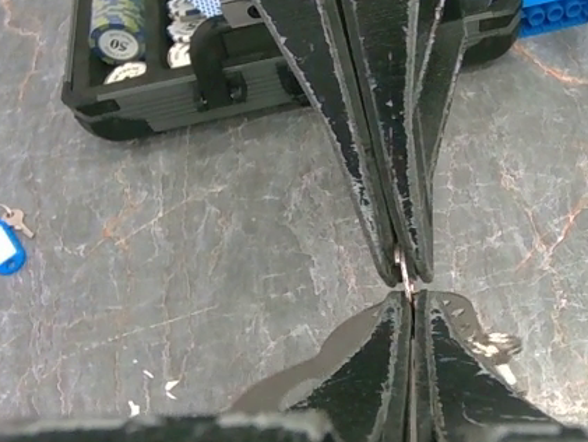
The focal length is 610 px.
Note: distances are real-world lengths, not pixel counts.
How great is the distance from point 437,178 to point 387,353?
336mm

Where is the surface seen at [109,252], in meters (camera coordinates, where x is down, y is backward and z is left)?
(0.022, -0.454, 0.124)

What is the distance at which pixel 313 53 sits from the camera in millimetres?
126

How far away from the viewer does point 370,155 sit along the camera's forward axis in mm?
132

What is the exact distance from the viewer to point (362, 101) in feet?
0.420

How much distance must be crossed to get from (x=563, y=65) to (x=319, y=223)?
0.233 m

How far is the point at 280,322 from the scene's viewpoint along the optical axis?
1.298 feet

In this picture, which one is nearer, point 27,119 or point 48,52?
point 27,119

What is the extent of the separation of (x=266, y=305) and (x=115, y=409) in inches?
4.21

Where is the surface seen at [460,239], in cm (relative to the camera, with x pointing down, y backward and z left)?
(1.3, -39.5, -11.2)

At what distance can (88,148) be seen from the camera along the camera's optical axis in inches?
20.04

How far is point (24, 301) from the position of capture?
0.448 m

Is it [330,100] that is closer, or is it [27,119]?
[330,100]

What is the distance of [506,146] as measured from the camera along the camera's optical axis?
0.424 metres

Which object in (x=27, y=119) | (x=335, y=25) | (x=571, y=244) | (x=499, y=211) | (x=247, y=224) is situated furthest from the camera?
(x=27, y=119)

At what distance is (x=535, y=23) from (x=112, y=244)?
1.191 ft

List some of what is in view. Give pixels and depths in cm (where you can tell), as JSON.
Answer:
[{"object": "flat grey keyring", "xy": [289, 375]}, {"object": "blue-tagged key", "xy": [2, 245], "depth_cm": 47.2}]

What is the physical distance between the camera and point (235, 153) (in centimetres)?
47.6
